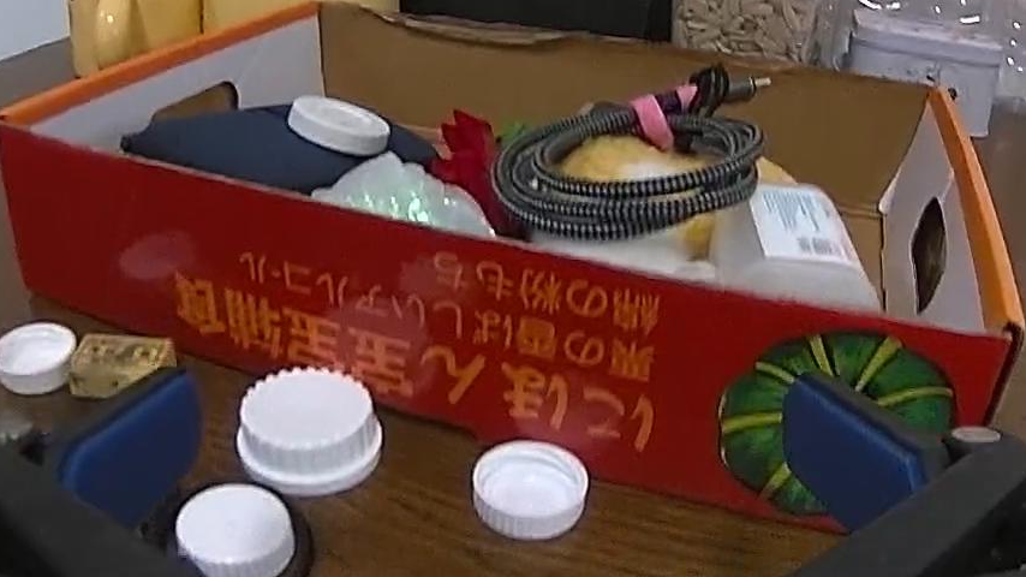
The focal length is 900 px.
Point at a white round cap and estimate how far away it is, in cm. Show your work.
Location: (530, 488)
Edges: (472, 491), (586, 491)
Apparent span = 586 − 472 = 114 px
Real span ≈ 3.0 cm
Distance from the camera = focal length × real span / apparent span = 900 × 3.0 / 114 = 23.7 cm
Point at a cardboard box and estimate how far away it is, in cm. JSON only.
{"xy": [663, 380], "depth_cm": 21.6}
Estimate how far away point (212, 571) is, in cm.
19.1
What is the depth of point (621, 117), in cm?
32.0
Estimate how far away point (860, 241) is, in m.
0.39
